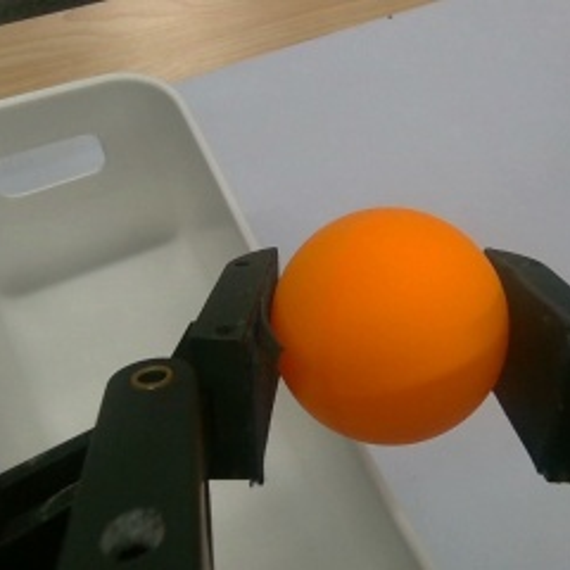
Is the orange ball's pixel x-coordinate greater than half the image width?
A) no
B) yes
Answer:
B) yes
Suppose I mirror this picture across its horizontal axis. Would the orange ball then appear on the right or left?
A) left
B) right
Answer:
B) right
